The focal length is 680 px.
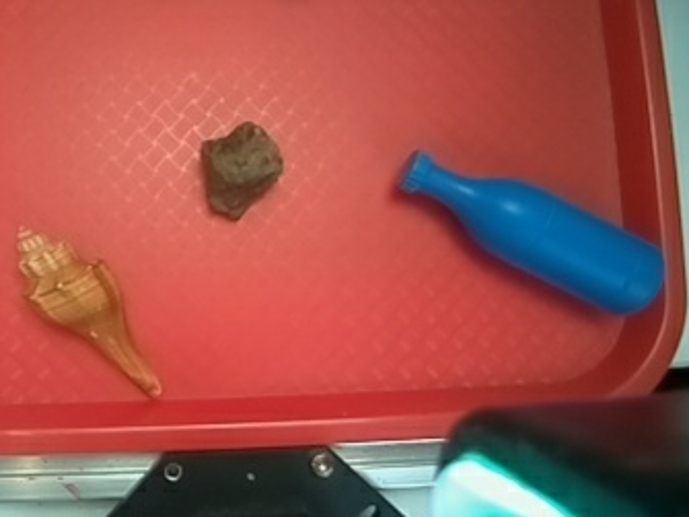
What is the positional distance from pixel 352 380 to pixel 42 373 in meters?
0.133

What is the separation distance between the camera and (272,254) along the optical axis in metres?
0.293

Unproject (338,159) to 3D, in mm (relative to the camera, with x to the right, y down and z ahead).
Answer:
(-2, -43, 303)

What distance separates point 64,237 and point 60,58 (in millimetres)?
78

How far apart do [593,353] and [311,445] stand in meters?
0.136

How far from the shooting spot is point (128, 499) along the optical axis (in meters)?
0.256

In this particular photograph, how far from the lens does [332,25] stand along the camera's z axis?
12.03 inches

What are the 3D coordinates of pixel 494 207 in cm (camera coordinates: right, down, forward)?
(6.3, -2.2, 30.4)

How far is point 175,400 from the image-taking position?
27.8cm

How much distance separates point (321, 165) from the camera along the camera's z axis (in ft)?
0.988

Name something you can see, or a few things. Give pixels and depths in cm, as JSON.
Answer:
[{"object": "blue bottle", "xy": [535, 235], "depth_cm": 30.5}]

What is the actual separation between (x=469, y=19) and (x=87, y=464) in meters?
0.259

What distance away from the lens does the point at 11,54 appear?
26.9cm

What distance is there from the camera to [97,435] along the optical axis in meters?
0.260

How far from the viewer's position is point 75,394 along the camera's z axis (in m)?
0.268
